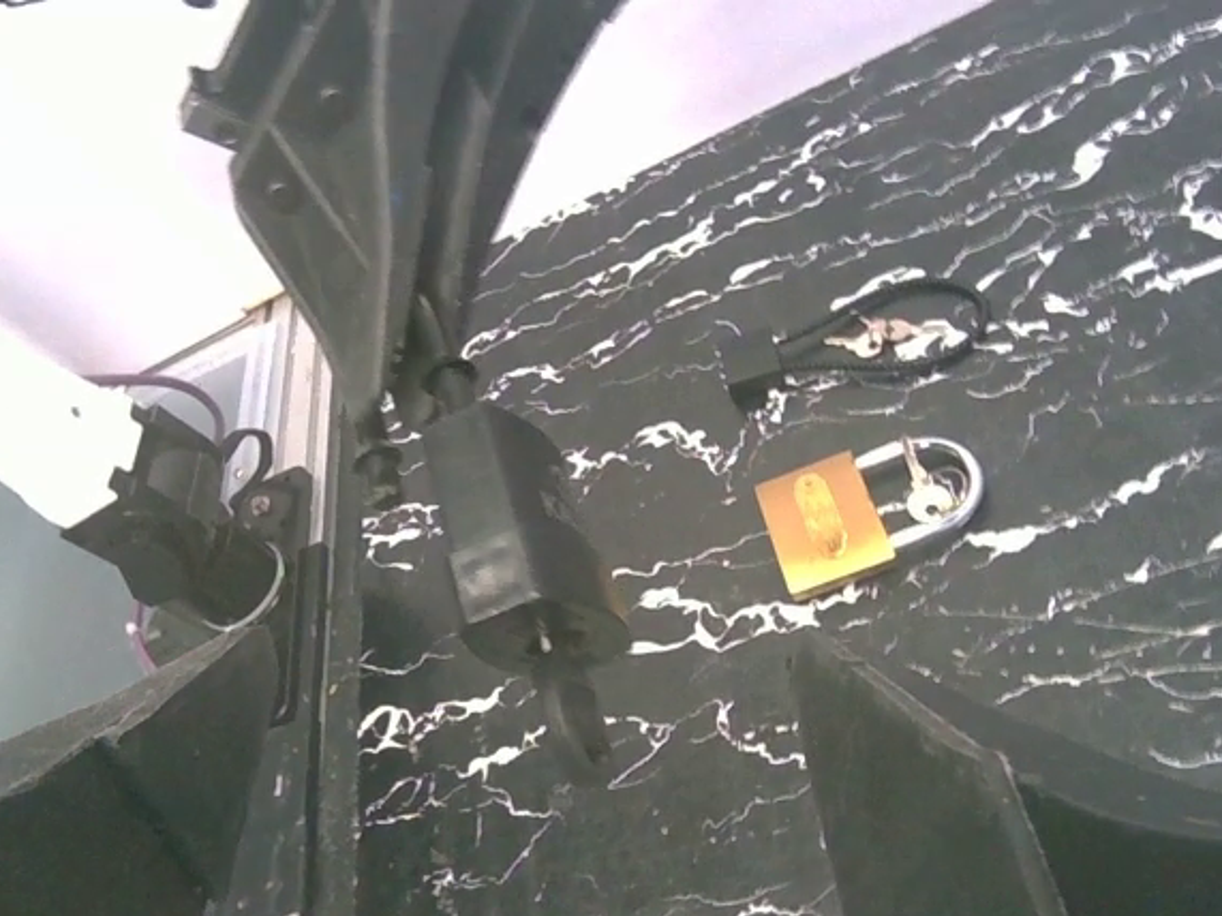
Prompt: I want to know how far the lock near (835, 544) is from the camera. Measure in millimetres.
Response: 428 millimetres

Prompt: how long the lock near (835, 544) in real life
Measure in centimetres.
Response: 9.9 centimetres

